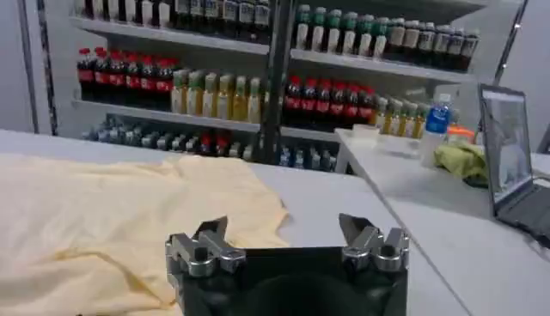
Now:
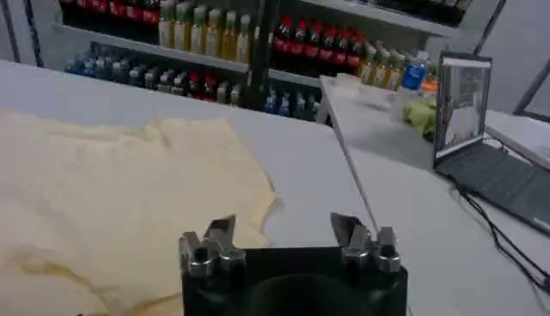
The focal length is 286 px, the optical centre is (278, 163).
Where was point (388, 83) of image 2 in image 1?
[404, 133]
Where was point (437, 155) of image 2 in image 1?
[496, 200]
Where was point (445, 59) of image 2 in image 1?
[485, 92]
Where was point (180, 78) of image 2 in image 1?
[192, 142]
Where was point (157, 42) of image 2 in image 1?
[170, 109]
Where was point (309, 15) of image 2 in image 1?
[317, 74]
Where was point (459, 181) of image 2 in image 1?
[534, 230]
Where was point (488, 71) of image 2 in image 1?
[524, 106]
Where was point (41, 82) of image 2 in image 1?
[45, 148]
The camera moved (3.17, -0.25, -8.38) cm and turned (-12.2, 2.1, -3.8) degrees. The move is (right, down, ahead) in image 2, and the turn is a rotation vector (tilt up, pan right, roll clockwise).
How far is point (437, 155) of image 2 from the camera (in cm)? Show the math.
Same point in image 1: (496, 200)
Lens distortion: small
Corrected for the turn = (496, 200) rotated by (12.2, -2.1, 3.8) degrees = (477, 152)
Disparity in x = 477 - 437 = 40 px
Pixels from centre = 477 - 278 = 199 px
Depth = (focal length * move right - pixels from centre * move ahead) / disparity = (286 * 3.17 - 199 * (-8.38)) / 40 = (906.62 - (-1667.62)) / 40 = 2574.24 / 40 = 64.4 cm
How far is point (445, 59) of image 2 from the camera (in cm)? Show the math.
Same point in image 1: (485, 92)
Lens distortion: small
Corrected for the turn = (485, 92) rotated by (12.2, -2.1, 3.8) degrees = (490, 40)
Disparity in x = 490 - 445 = 45 px
Pixels from centre = 490 - 278 = 212 px
Depth = (focal length * move right - pixels from centre * move ahead) / disparity = (286 * 3.17 - 212 * (-8.38)) / 45 = (906.62 - (-1776.56)) / 45 = 2683.18 / 45 = 59.6 cm
